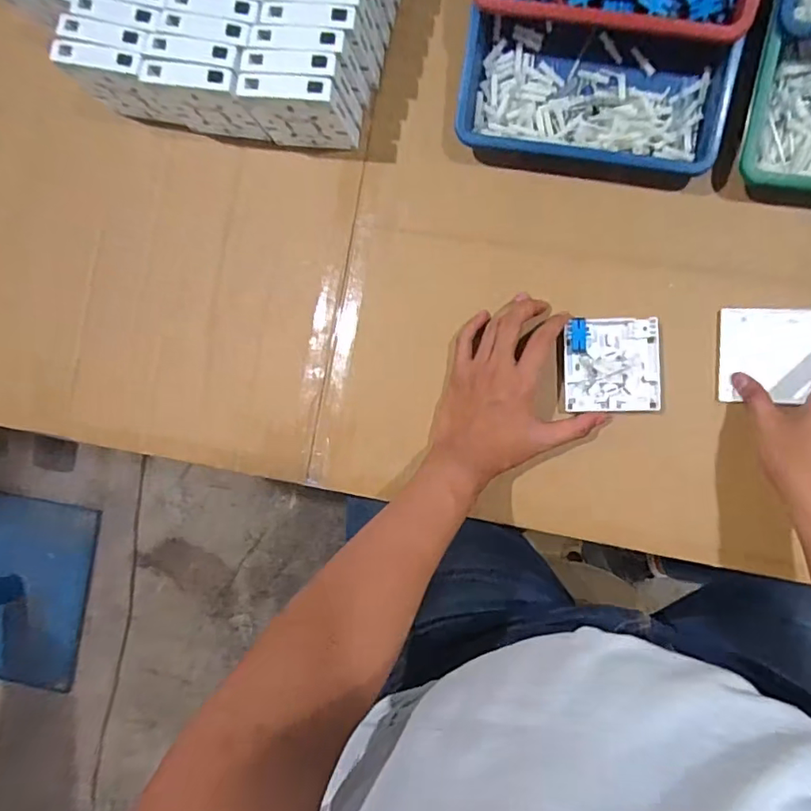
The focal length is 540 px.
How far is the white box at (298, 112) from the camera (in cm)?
52.0
